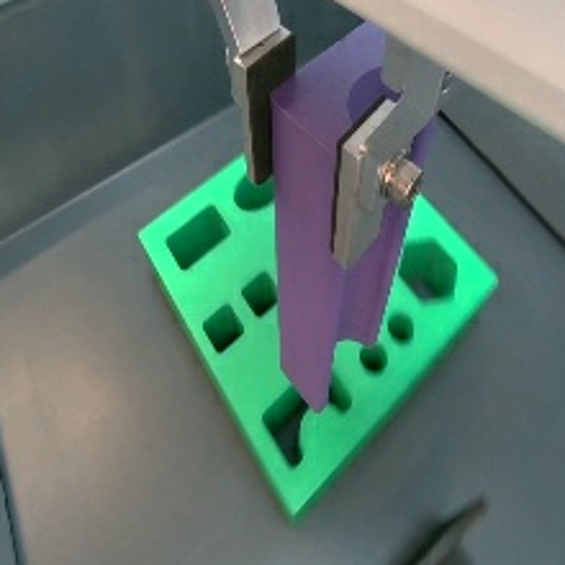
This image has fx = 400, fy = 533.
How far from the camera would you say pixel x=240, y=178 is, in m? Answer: I'd estimate 0.390 m.
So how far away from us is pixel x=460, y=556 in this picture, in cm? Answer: Close to 29.7 cm.
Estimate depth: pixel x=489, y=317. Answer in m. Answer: 0.382 m from the camera.
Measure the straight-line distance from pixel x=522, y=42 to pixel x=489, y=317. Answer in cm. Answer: It comes to 36.2 cm.
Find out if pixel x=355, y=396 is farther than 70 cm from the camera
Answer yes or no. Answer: No
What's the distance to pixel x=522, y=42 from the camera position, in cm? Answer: Maybe 6.3 cm.
